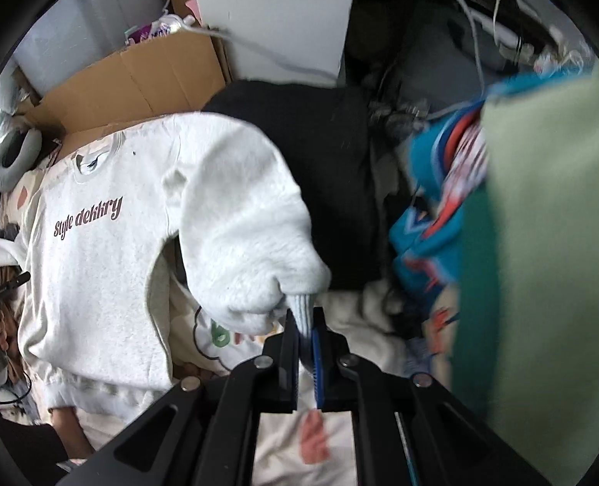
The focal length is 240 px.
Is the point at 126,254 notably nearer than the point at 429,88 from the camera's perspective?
Yes

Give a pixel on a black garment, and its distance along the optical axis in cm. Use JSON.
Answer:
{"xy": [325, 176], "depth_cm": 28.4}

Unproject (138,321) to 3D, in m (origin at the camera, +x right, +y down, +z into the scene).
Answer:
(-0.254, 0.119, 0.297)

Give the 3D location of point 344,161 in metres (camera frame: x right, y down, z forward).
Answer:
(0.056, -0.104, 0.287)

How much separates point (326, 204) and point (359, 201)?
1.59 inches

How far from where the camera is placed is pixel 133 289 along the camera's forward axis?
312 mm

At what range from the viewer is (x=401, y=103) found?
0.444 meters

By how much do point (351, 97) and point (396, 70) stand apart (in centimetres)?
24.7

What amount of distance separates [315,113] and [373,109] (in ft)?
0.722

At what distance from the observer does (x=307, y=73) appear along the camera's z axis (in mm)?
324

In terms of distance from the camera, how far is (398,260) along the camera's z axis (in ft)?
0.985

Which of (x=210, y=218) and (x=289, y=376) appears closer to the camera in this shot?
(x=289, y=376)

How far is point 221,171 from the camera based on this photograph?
0.523 ft

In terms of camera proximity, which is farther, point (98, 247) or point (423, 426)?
point (98, 247)

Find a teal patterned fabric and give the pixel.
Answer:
(429, 223)

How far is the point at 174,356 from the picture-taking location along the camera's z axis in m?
0.288

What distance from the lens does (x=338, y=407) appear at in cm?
6.1

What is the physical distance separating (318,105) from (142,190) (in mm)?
335

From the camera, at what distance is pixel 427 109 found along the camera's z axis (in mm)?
434
